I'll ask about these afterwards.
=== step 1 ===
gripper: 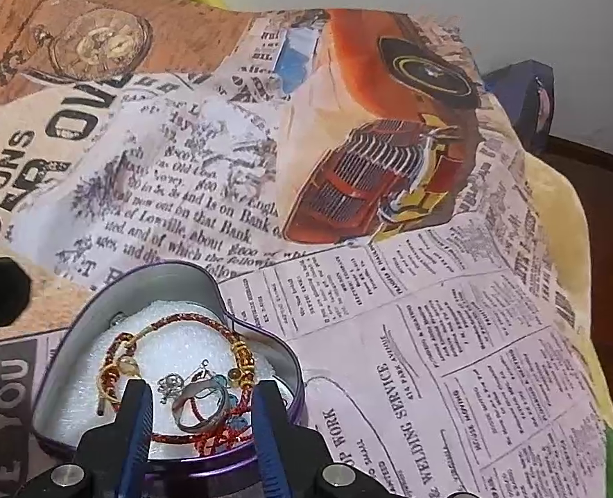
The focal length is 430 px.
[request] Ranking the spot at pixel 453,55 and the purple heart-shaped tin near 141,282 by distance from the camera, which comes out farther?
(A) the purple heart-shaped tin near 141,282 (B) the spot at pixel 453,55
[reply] (B)
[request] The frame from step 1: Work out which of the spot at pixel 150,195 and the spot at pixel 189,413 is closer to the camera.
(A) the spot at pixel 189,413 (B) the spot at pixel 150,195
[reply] (A)
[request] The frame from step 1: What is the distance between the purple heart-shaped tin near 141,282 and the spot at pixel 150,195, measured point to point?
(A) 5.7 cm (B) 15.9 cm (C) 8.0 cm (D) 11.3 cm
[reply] (C)
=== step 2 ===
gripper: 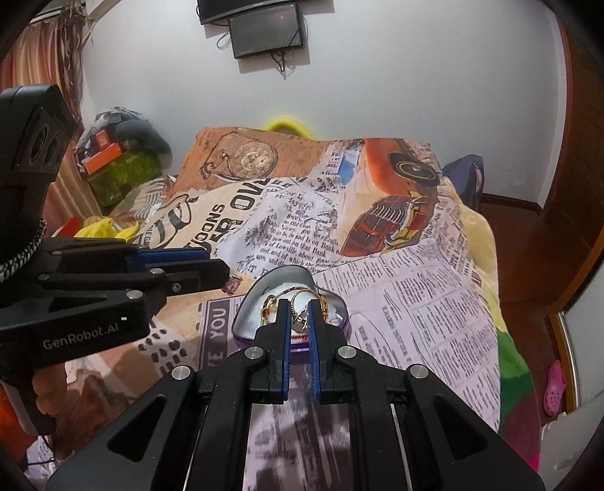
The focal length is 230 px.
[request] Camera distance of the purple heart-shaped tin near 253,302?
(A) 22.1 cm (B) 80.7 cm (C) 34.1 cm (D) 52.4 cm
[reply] (A)
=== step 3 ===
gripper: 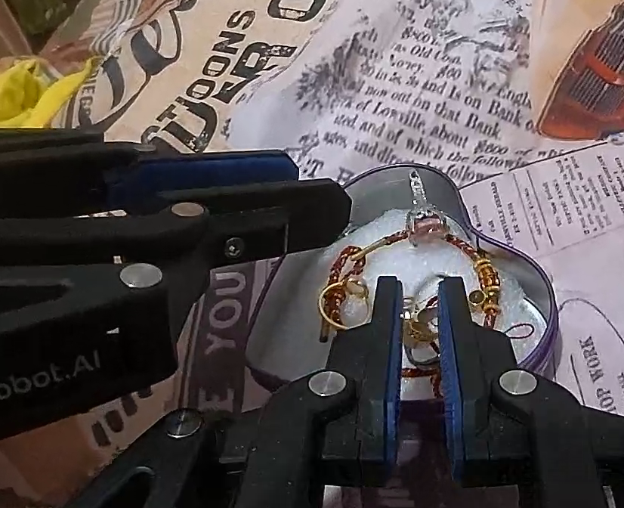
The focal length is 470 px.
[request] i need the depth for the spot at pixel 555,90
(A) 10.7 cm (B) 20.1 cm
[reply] (B)
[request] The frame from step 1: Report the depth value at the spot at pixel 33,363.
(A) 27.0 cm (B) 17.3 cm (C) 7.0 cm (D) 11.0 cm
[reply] (B)
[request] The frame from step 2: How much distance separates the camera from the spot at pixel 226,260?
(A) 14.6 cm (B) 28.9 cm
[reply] (B)
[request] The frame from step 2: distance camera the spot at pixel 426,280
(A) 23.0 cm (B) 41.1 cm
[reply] (A)
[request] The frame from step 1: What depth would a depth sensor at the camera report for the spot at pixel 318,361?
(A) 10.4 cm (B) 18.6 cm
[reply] (B)
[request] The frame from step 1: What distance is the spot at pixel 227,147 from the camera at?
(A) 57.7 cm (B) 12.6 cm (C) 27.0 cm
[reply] (C)
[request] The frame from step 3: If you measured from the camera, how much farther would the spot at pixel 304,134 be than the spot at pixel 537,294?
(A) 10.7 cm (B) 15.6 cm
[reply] (A)
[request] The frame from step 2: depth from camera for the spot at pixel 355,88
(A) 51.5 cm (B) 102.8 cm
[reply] (B)
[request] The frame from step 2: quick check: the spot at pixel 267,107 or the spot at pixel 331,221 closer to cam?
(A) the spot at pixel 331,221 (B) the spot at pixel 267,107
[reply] (A)
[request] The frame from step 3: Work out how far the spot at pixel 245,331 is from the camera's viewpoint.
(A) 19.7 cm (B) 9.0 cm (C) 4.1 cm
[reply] (A)
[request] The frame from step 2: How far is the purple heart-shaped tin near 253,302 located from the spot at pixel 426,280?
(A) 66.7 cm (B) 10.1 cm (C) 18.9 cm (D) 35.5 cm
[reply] (C)
